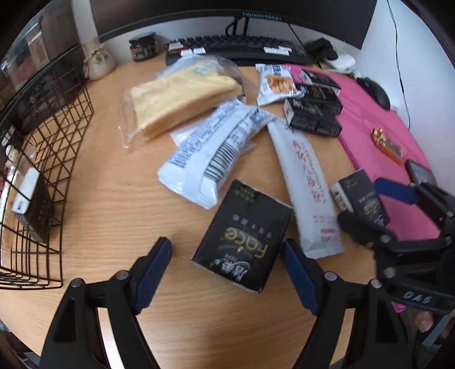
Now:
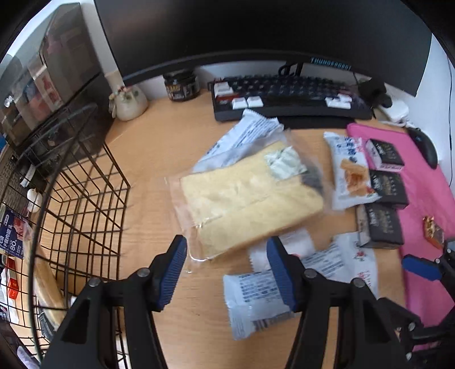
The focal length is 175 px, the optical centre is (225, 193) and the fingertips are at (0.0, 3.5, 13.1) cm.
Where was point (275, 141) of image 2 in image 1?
[204, 61]
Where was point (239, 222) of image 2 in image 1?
[167, 99]
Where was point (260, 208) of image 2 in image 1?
[184, 89]
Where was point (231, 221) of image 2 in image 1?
[161, 100]
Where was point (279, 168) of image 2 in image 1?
[202, 70]
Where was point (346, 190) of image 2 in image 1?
[268, 89]
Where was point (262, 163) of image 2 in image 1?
[191, 70]
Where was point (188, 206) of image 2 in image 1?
[133, 101]
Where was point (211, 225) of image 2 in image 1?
[146, 106]
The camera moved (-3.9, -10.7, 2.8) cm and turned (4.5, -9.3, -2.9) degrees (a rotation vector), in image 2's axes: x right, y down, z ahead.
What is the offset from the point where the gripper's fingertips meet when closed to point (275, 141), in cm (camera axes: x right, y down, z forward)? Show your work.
Match in image 1: (204, 61)
Lens distortion: too large to triangulate
Estimated depth ≈ 16.6 cm
Right of the camera ≈ 5.1 cm
Down from the camera ≈ -5.2 cm
From the fingertips = (right, down, depth) - fingertips = (5.1, -5.2, 16.6) - (0.0, 3.5, 13.1) = (5.1, -8.7, 3.5) cm
Between the fingers? no
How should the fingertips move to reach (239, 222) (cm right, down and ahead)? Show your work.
Match in image 1: (167, 99)
Lens distortion: too large to triangulate
Estimated depth ≈ 13.7 cm
Right of the camera = (x - centre x) × depth / focal length = (239 - 225) × 13.7 / 175 = 1.1 cm
Down from the camera = (y - centre y) × depth / focal length = (222 - 193) × 13.7 / 175 = 2.3 cm
From the fingertips = (right, down, depth) - fingertips = (1.1, 2.3, 13.7) - (0.0, 3.5, 13.1) = (1.1, -1.2, 0.6) cm
Between the fingers? maybe
